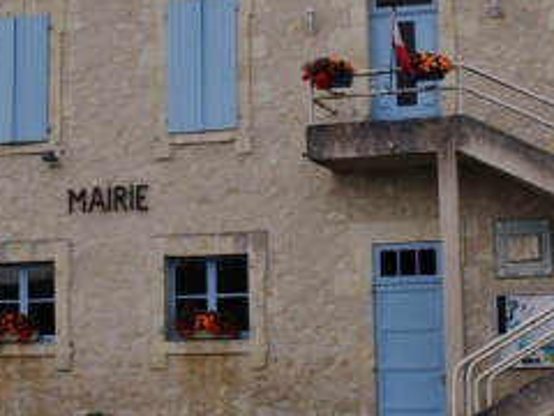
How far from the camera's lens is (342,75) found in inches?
526

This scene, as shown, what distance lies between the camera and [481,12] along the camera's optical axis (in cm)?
1382

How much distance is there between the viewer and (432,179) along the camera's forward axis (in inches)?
547

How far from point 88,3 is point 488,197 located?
484 centimetres

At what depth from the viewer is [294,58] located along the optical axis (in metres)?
14.4

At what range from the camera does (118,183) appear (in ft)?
48.9

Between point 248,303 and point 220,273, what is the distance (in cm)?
45

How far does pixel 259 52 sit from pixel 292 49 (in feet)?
1.14

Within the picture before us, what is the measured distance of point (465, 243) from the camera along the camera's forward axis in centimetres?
1369

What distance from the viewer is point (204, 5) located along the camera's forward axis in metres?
14.7

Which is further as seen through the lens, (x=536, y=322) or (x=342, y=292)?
(x=342, y=292)

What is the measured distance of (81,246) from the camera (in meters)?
15.0

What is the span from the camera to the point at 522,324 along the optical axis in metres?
12.7

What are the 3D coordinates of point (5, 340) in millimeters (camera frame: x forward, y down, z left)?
(15197, 1413, 2896)

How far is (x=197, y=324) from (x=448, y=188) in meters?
3.18

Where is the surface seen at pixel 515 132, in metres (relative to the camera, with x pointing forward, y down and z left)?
(13.54, -0.72, -2.29)

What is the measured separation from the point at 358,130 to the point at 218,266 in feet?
7.86

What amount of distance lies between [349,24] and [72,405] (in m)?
4.92

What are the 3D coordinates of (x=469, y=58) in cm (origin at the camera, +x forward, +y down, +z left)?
(1382, -146, -189)

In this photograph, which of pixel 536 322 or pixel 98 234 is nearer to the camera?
pixel 536 322
